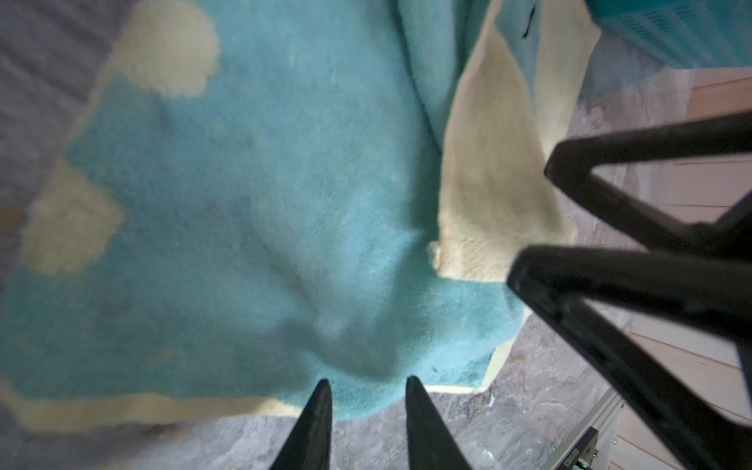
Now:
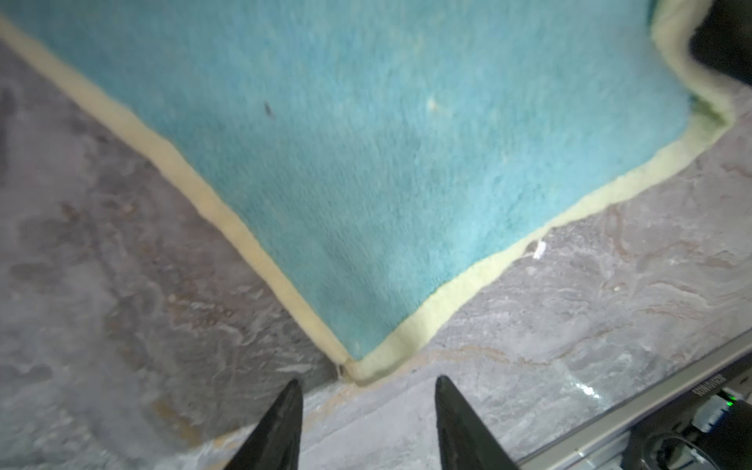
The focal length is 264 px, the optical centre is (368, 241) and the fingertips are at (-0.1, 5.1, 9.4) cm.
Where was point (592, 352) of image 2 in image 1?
[513, 451]
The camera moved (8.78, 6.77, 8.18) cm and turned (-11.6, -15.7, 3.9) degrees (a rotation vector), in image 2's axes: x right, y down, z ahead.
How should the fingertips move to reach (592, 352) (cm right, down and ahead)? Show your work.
In image 1: (513, 451)
Lens distortion: small, but non-square pixels can throw off triangulation
Depth ≈ 16.2 cm
Right of the camera ≈ 13.8 cm
Down from the camera ≈ 6.4 cm
Offset = (right, down, depth) - fingertips = (13.8, 6.4, 16.2) - (-0.1, 5.1, 9.4) = (13.9, 1.3, 6.8) cm
Would closing now pinch that exact spot? no
